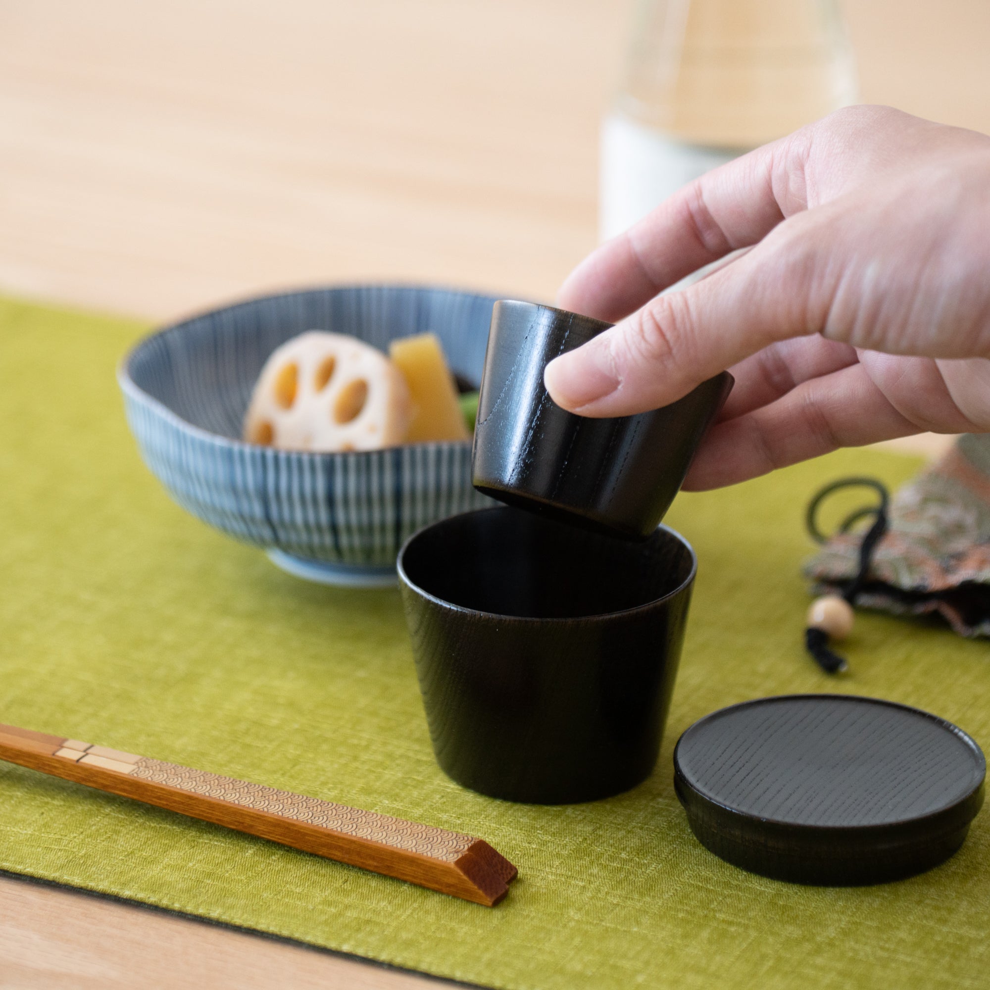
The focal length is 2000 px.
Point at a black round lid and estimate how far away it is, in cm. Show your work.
Location: (828, 786)
Opposite edges: (674, 780), (980, 795)
Size in the image = √((980 − 674)² + (795 − 780)²) = 306 px
Real size ≈ 7.1 cm
Distance = focal length × real size / size in the image = 2000 × 7.1 / 306 = 46.4 cm
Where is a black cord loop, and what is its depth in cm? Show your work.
Location: (864, 556)
Opposite edges: (824, 669), (862, 477)
Size in the image = √((862 − 824)² + (669 − 477)²) = 196 px
Real size ≈ 5.6 cm
Distance = focal length × real size / size in the image = 2000 × 5.6 / 196 = 57.1 cm
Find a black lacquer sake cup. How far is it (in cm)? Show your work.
Location: (543, 649)
Opposite edges: (475, 513), (615, 792)
Size in the image = √((615 − 475)² + (792 − 513)²) = 312 px
Real size ≈ 7.5 cm
Distance = focal length × real size / size in the image = 2000 × 7.5 / 312 = 48.1 cm
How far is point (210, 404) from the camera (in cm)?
64.4
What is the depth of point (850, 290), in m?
0.428
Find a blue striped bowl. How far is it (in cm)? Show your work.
Location: (299, 484)
Opposite edges: (126, 404), (468, 454)
Size in the image = √((468 − 126)² + (454 − 404)²) = 346 px
Real size ≈ 9.9 cm
Distance = focal length × real size / size in the image = 2000 × 9.9 / 346 = 57.2 cm
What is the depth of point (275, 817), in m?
0.463
